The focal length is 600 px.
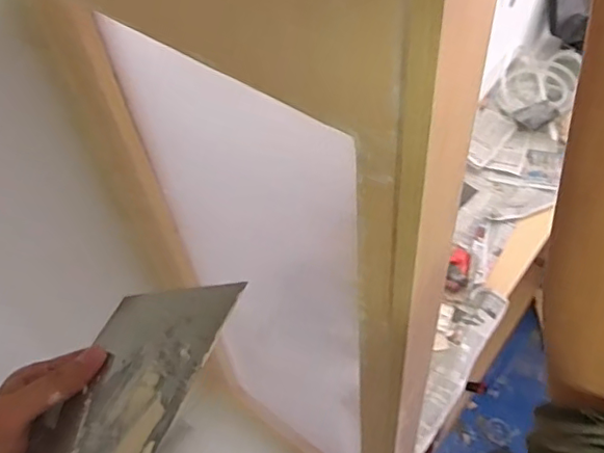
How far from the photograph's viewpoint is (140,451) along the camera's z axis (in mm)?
311

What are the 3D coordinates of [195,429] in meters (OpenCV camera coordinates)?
(-0.241, 0.468, 1.431)

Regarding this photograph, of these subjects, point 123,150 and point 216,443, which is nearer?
point 123,150

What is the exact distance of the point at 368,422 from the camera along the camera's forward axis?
0.89m

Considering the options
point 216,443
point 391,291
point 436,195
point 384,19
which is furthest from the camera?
point 216,443

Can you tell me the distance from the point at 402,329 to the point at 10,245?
651mm

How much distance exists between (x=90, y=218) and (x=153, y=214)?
0.539ft

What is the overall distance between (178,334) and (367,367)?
42.7cm

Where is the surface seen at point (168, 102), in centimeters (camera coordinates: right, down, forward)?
(-23.6, -22.5, 107.4)

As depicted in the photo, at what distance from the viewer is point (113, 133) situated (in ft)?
2.62

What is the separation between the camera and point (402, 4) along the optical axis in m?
0.33

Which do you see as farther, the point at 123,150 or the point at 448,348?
the point at 448,348

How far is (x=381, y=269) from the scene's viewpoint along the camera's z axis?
0.55 metres

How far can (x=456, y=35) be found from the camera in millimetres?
326

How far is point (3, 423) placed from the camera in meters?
0.34

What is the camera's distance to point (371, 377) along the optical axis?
749 mm

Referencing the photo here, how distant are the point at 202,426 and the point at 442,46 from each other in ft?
4.23

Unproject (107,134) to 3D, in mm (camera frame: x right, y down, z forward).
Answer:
(-257, -125, 807)

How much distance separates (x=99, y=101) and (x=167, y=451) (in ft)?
3.07

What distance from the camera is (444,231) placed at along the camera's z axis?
49.8 cm

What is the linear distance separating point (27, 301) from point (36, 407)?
68.7 cm

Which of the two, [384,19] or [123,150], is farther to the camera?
[123,150]

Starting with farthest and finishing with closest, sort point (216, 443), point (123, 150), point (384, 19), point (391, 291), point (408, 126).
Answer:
point (216, 443) > point (123, 150) > point (391, 291) > point (408, 126) > point (384, 19)
